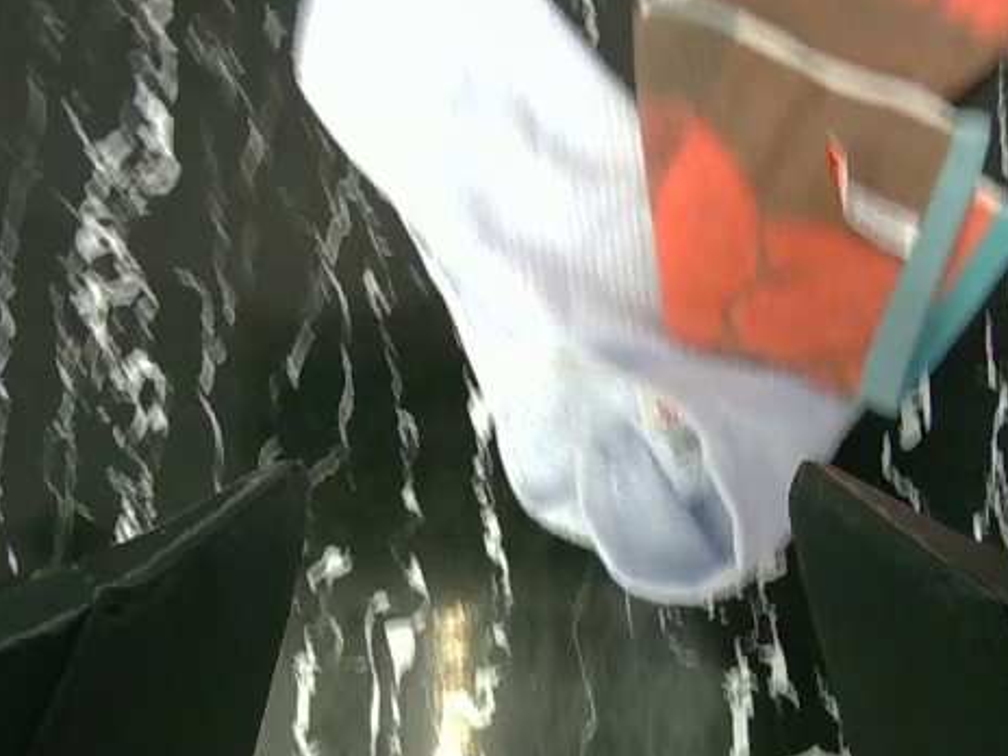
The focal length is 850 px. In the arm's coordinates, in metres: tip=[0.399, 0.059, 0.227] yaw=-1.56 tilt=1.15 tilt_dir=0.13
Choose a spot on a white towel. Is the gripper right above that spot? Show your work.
White towel: pixel (657, 452)
Going straight down, the gripper lands at: (685, 545)
Error right in the picture: about -0.010 m
Error up in the picture: about 0.036 m
Picture right, in the arm's axes = (cos(yaw), sin(yaw)) = (cos(-1.56), sin(-1.56)) = (0.011, -1.000)
Picture up, in the arm's axes = (-sin(yaw), cos(yaw)) = (1.000, 0.011)
Move = error right * picture right + error up * picture up = -0.010 * (0.011, -1.000) + 0.036 * (1.000, 0.011) = (0.036, 0.010) m
Goal = tip + move = (0.399, 0.059) + (0.036, 0.010) = (0.435, 0.069) m
Length of the move = sqrt(0.036^2 + 0.010^2) = 0.037 m
Lined up (within 0.02 m)? 0.037 >= 0.02, so no
